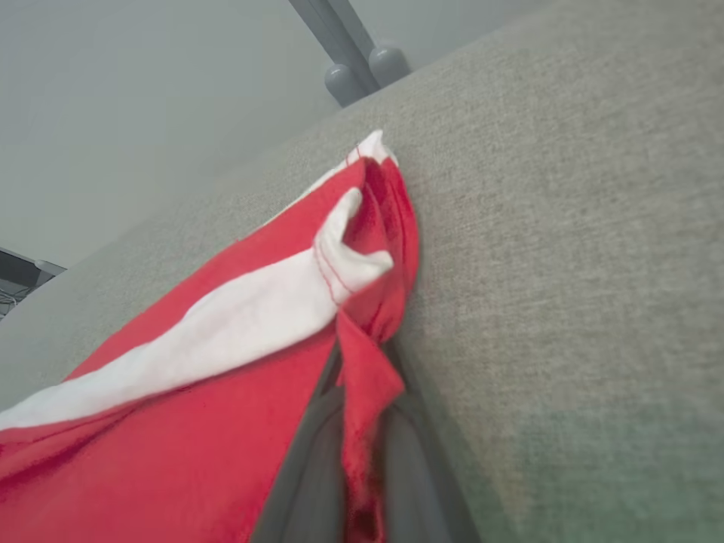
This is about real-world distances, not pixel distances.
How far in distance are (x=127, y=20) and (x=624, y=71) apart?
54.5 centimetres

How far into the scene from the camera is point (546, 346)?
0.287ft

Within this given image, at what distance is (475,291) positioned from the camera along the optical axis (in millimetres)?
105

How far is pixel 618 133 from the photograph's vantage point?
0.349 ft

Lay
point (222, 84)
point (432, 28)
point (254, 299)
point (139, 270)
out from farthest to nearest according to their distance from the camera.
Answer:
1. point (222, 84)
2. point (432, 28)
3. point (139, 270)
4. point (254, 299)

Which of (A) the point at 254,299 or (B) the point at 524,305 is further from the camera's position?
(A) the point at 254,299

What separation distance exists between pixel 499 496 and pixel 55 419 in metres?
0.174

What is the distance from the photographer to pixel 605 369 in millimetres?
79

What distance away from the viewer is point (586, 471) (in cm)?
7.1

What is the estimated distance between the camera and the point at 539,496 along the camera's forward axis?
0.073 metres

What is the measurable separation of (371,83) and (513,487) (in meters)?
0.516

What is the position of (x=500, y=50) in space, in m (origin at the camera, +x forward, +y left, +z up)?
(0.157, -0.056, 0.090)

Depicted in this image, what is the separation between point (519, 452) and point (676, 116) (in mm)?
97

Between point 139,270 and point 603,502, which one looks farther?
point 139,270

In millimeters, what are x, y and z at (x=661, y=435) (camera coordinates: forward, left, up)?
(68, -58, -32)

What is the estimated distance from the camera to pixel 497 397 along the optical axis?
0.286ft

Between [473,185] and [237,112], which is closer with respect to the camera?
[473,185]

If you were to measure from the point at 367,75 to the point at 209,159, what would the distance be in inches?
12.24

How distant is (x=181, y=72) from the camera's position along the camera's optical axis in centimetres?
50.7

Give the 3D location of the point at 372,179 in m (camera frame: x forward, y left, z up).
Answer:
(0.133, -0.003, 0.032)

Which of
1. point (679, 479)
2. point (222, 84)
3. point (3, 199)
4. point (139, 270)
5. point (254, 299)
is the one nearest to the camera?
point (679, 479)

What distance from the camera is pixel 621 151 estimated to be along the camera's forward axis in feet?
0.337
